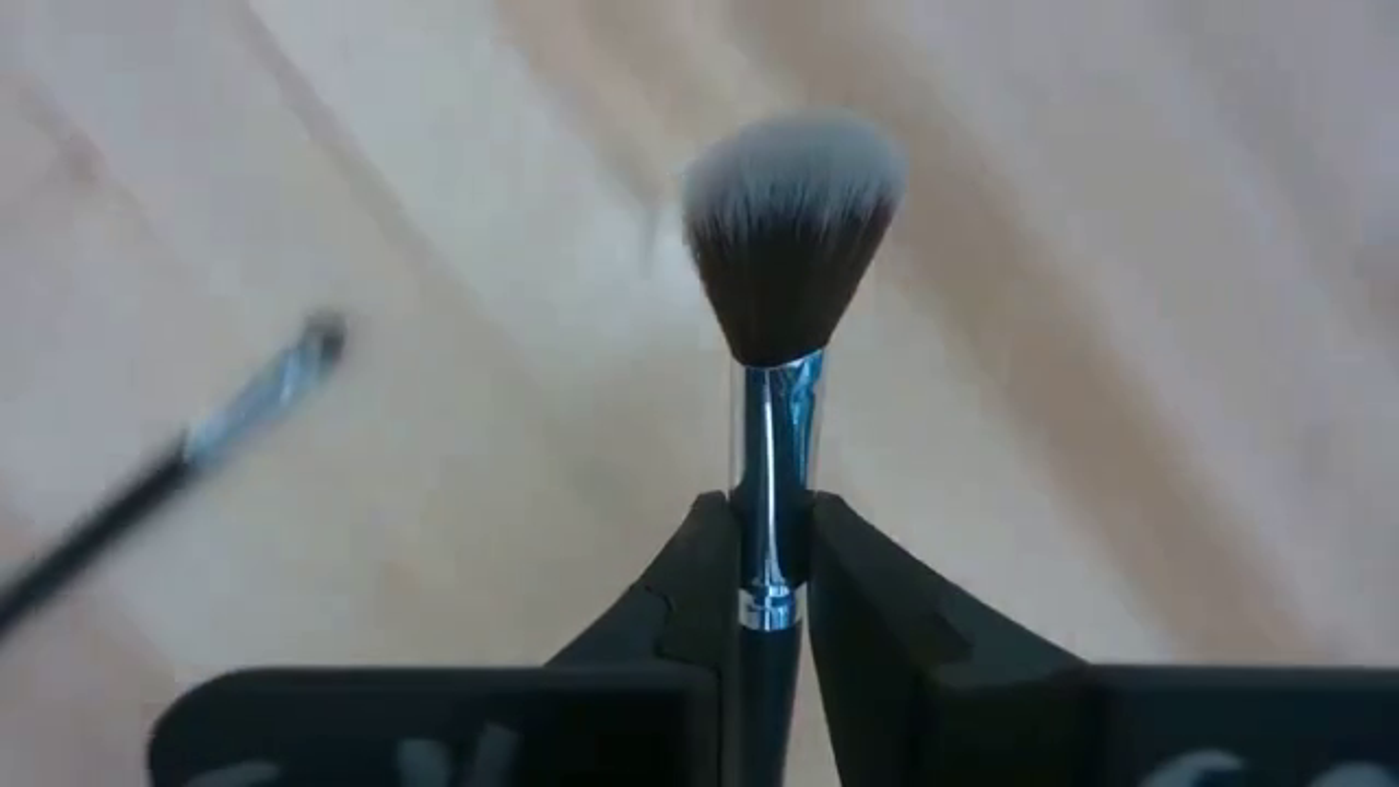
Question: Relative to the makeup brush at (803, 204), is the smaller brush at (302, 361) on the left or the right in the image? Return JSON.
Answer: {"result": "left"}

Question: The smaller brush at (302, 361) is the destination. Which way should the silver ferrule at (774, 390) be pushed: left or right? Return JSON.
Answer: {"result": "left"}

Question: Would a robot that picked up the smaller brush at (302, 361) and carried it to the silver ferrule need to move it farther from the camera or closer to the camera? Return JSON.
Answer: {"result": "closer"}

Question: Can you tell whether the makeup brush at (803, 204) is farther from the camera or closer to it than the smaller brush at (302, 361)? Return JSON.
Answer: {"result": "closer"}

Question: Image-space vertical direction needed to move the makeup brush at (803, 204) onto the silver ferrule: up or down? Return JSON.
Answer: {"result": "down"}

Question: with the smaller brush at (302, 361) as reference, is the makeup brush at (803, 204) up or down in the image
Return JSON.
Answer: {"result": "up"}

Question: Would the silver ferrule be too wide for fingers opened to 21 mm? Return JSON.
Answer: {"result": false}

